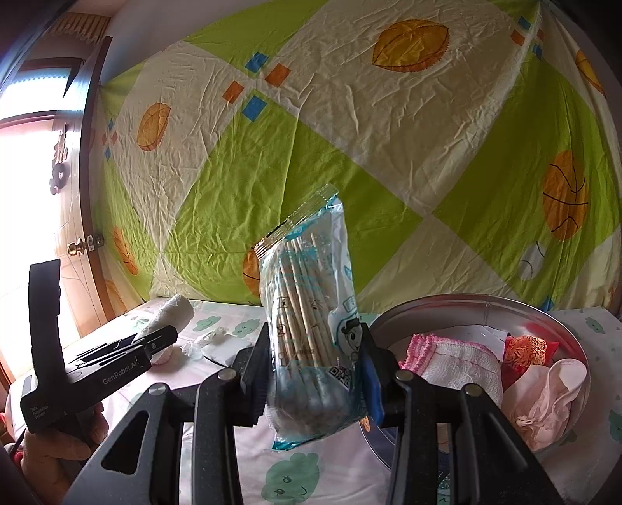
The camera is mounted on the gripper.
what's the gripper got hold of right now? it's holding a clear and blue plastic packet with thin white sticks inside.
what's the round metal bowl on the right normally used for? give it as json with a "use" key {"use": "holding or mixing things"}
the depth at the pink-edged cloth at (x=451, y=361)? I need it in m. 0.180 metres
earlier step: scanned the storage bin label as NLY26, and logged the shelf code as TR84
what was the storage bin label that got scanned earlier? the storage bin label was NLY26.
Distance between the pink-edged cloth at (x=451, y=361) and the spot at (x=485, y=306) please
I need it in m. 0.172 metres
Which of the two, the spot at (x=485, y=306) or the point at (x=145, y=263), is further from the camera? the point at (x=145, y=263)
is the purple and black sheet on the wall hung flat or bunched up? it's green and cream, not purple and black
